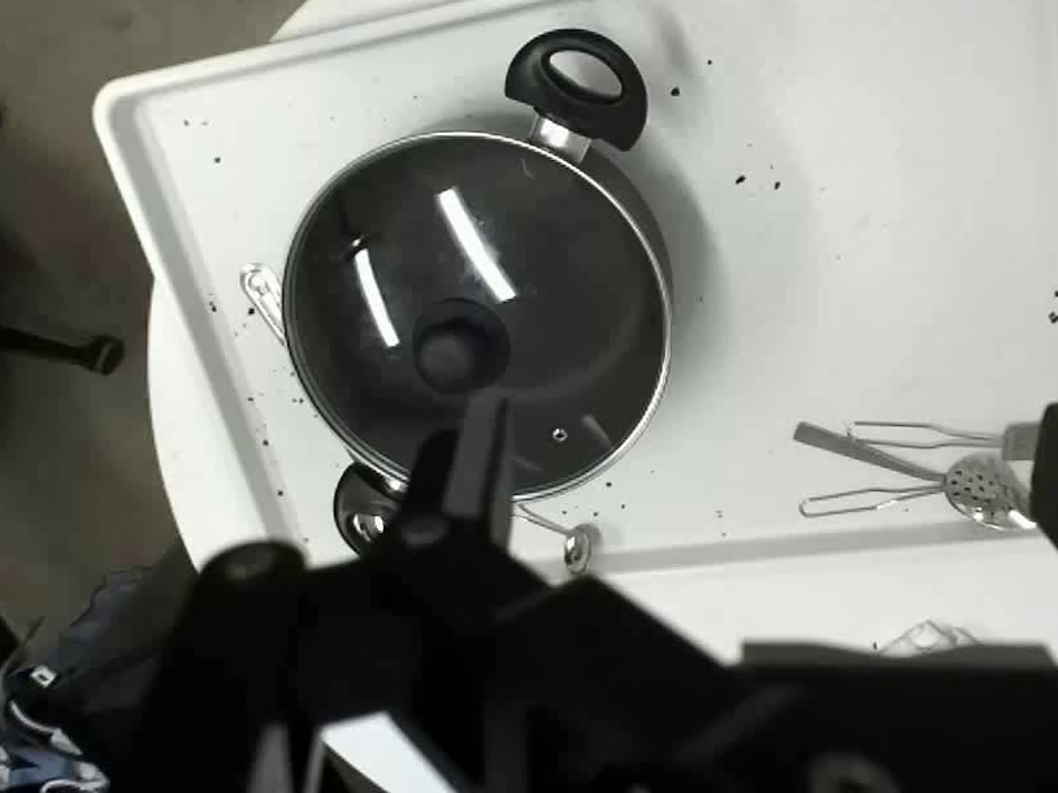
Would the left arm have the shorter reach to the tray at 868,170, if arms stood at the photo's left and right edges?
no
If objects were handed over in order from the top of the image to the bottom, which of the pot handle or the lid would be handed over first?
the pot handle
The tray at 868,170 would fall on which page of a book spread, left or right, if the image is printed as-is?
right
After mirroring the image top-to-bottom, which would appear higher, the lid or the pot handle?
the lid
